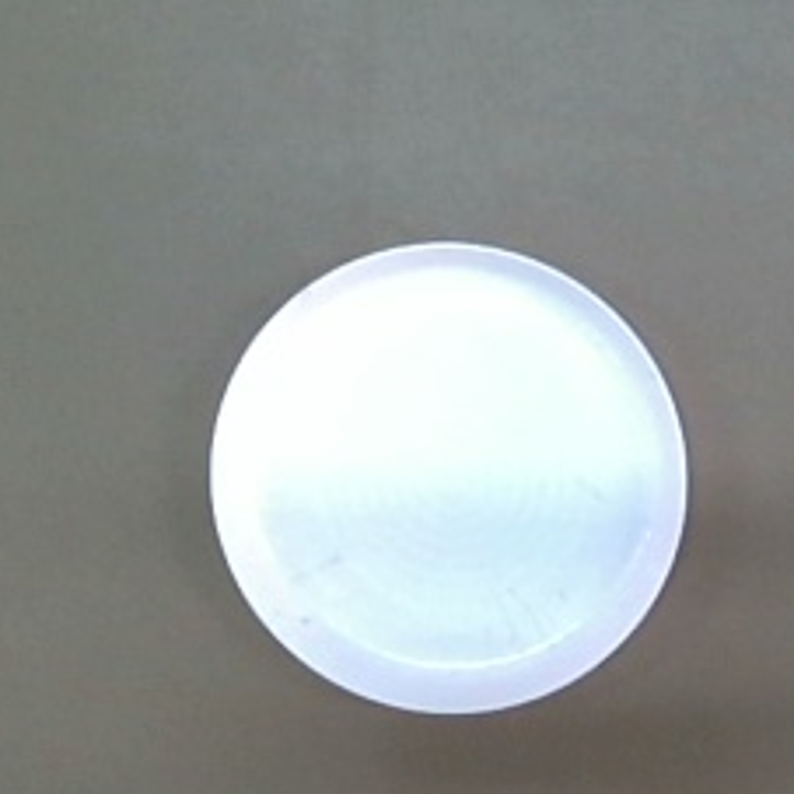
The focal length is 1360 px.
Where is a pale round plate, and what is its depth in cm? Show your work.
Location: (449, 452)
Opposite edges: (211, 479), (687, 479)
Span in pixels = 687 − 211 = 476 px
Actual span ≈ 18.5 cm
Distance from the camera = focal length × actual span ÷ span in pixels = 1360 × 18.5 ÷ 476 = 52.9 cm
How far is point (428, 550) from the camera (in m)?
0.54
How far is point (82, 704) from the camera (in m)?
0.56
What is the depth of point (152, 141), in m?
0.51
